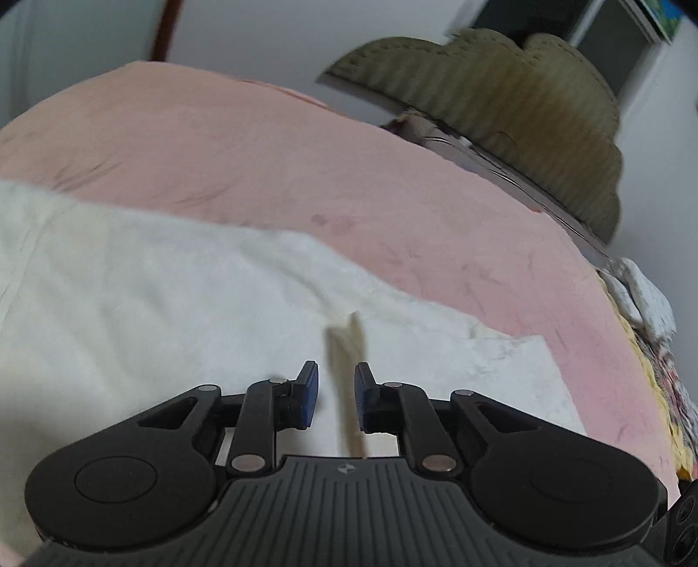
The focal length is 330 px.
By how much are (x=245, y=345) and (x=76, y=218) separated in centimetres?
15.0

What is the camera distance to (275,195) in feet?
1.01

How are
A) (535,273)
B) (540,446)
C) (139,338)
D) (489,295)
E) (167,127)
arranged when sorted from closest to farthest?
(540,446) → (139,338) → (167,127) → (489,295) → (535,273)

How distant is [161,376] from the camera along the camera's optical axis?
0.14m

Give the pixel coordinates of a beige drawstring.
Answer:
(349,371)

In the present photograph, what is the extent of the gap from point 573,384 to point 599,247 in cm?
189.7

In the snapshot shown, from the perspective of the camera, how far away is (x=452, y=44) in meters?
1.03

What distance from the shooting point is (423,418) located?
7.9 centimetres

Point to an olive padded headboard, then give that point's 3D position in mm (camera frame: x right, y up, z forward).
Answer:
(502, 100), at (719, 886, 1184)

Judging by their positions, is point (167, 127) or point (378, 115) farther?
point (378, 115)

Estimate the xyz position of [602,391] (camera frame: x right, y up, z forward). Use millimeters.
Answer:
(363, -140, 340)

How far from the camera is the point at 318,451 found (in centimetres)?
14.8

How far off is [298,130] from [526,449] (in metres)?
0.46

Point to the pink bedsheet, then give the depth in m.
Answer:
(284, 166), 0.348 m

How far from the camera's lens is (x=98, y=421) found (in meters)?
0.10

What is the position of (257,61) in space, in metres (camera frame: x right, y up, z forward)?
(-0.380, 0.990, 1.094)

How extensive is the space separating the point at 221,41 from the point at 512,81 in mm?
1300

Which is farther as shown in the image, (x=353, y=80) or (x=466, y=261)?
(x=353, y=80)

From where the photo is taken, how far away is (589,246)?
134.4 centimetres

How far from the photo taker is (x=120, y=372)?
4.94 inches
